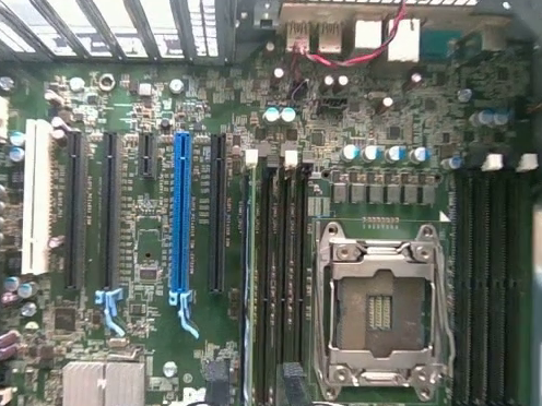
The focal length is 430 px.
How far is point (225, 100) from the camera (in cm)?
25.4
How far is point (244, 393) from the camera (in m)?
0.24
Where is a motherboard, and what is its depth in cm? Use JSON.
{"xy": [192, 223], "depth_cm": 25.2}
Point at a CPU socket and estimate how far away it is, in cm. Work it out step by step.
Pixel: (381, 329)
Edge pixels: (383, 240), (383, 385)
Span in the image = 385 - 240 = 145 px
True span ≈ 8.4 cm
Distance = focal length · true span / span in the image = 430 · 8.4 / 145 = 24.9 cm
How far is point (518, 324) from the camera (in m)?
0.25
